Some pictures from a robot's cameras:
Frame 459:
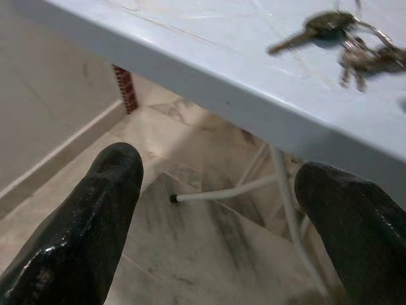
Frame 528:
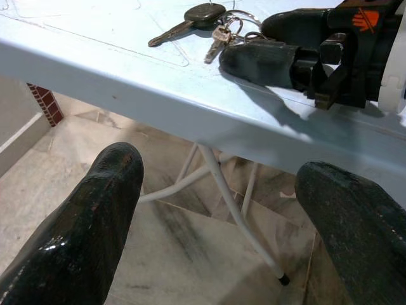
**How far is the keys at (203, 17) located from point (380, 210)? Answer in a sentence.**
The direct distance between the keys at (203, 17) and point (380, 210) works out to 21.0 cm.

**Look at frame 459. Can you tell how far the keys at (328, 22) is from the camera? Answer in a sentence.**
Along the camera's viewing axis, the keys at (328, 22) are 20.8 cm out.

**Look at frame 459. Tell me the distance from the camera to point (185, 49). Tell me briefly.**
The camera is separated from point (185, 49) by 20.8 cm.

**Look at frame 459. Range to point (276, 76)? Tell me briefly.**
Measured from the camera, point (276, 76) is 19.0 cm away.

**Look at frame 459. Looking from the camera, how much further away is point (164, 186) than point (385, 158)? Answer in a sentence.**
The depth offset of point (164, 186) relative to point (385, 158) is 79.4 cm.

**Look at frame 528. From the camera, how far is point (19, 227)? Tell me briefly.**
The picture puts point (19, 227) at a depth of 81.8 cm.

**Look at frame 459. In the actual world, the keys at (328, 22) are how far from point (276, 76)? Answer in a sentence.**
The real-world distance between the keys at (328, 22) and point (276, 76) is approximately 7.0 cm.

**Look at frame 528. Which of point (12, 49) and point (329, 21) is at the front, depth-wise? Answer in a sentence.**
Between point (329, 21) and point (12, 49), the nearer to the camera turns out to be point (329, 21).

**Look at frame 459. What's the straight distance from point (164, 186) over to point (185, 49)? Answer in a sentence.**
Measured in 3D, the distance from point (164, 186) to point (185, 49) is 77.8 cm.

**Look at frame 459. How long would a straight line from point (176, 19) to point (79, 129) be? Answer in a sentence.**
The direct distance between point (176, 19) and point (79, 129) works out to 87.0 cm.

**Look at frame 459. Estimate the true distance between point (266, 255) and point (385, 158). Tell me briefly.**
Point (266, 255) and point (385, 158) are 76.9 cm apart.

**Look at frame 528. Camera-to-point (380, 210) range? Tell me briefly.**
In camera coordinates, point (380, 210) has a depth of 6.4 cm.

